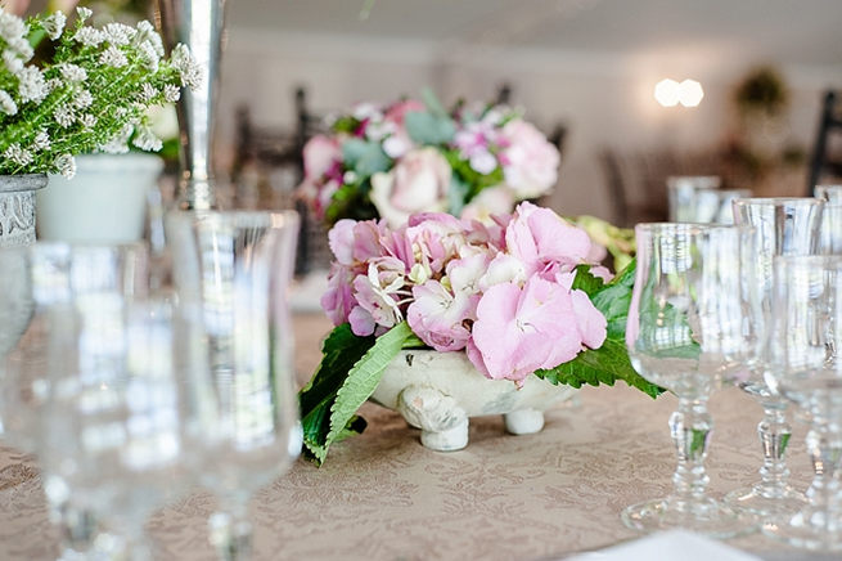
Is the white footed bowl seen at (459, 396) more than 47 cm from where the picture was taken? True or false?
true

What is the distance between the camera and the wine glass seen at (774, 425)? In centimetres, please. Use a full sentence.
The camera sees the wine glass seen at (774, 425) at a depth of 79.5 cm.

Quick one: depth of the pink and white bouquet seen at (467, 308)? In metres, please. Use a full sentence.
In this image, the depth of the pink and white bouquet seen at (467, 308) is roughly 0.822 m.

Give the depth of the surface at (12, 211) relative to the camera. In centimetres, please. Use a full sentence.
From where the picture was taken, the surface at (12, 211) is about 79.9 cm away.

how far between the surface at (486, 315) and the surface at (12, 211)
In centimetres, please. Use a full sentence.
The surface at (12, 211) lies at a distance from the surface at (486, 315) of about 25.5 cm.

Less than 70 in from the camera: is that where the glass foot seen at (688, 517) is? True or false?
true

